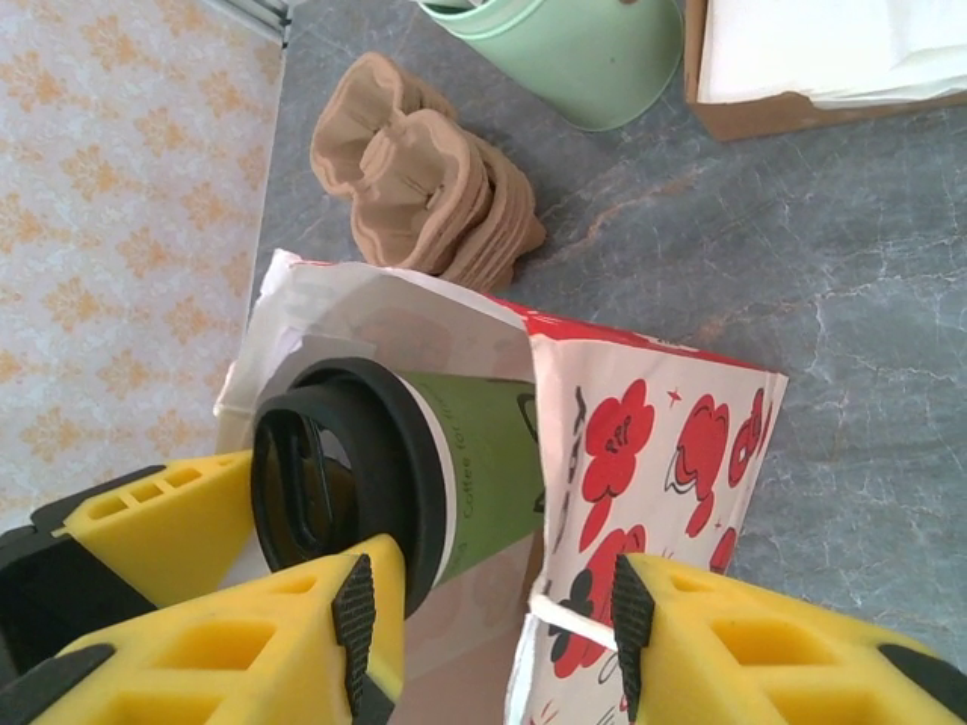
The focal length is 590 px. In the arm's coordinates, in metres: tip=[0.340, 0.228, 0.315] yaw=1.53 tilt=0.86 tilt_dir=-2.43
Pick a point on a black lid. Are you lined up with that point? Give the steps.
Black lid: at (428, 468)
Where the gripper would land, going straight down: (827, 478)
Error right in the picture ≈ -0.059 m
Error up in the picture ≈ 0.014 m
Picture right, in the arm's axes = (cos(yaw), sin(yaw)) = (cos(1.53), sin(1.53)) = (0.041, 0.999)
Picture up, in the arm's axes = (-sin(yaw), cos(yaw)) = (-0.999, 0.041)
Move = error right × picture right + error up × picture up = -0.059 × (0.041, 0.999) + 0.014 × (-0.999, 0.041) = (-0.016, -0.058) m
Goal = tip + move = (0.340, 0.228) + (-0.016, -0.058) = (0.324, 0.170) m
Distance to move = √((-0.016)² + (-0.058)²) = 0.060 m
Lined up (within 0.02 m)? 0.060 ≥ 0.02, so no
